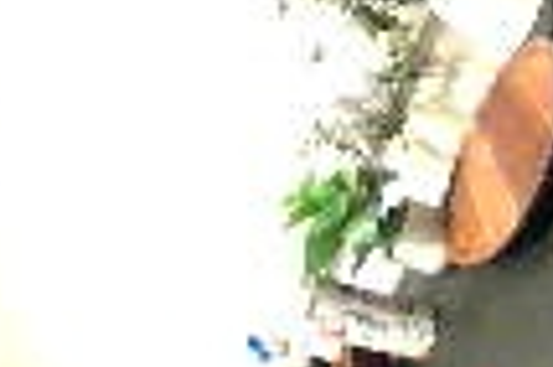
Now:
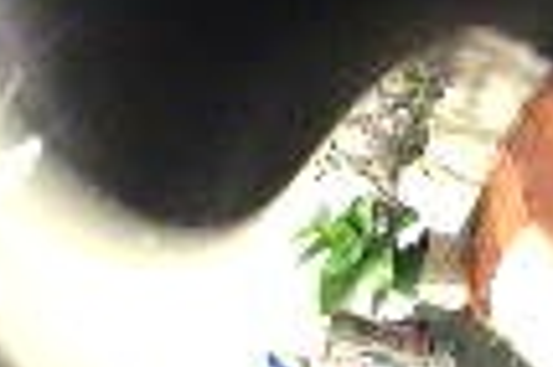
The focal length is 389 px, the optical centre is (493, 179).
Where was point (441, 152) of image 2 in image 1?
[419, 130]
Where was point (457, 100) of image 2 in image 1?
[433, 89]
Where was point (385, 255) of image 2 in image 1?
[368, 212]
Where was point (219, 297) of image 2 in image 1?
[199, 290]
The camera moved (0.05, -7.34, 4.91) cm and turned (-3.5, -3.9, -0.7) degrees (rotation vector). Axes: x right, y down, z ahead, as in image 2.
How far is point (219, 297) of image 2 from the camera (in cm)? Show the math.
Same point in image 1: (199, 290)
Lens distortion: too large to triangulate
Estimated depth ≈ 80.1 cm
